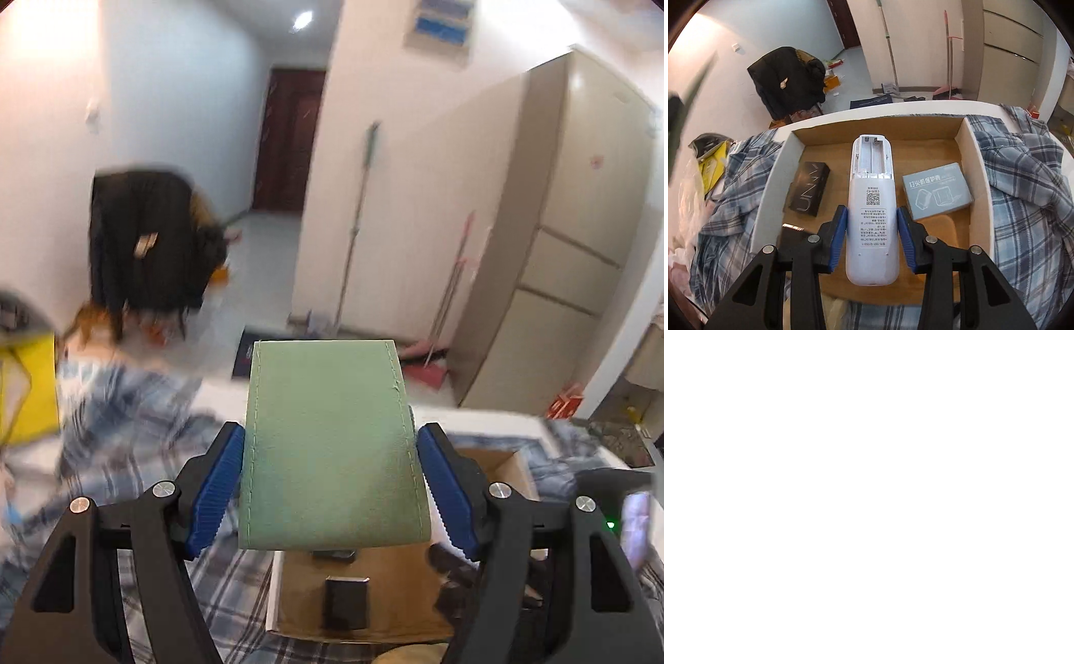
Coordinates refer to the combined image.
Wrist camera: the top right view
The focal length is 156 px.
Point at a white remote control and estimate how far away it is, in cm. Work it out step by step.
Location: (871, 210)
Edge pixels: (848, 210), (896, 210)
Span in the image = 896 − 848 = 48 px
True span ≈ 3.5 cm
Depth = focal length × true span ÷ span in the image = 156 × 3.5 ÷ 48 = 11.4 cm
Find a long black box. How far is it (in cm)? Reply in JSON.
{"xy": [810, 189], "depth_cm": 17.6}
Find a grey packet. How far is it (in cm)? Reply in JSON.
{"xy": [936, 194], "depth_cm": 13.8}
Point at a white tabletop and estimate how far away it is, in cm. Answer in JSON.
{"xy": [896, 108], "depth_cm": 25.3}
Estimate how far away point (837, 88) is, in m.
1.875
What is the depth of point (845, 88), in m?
1.827
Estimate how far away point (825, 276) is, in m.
0.133
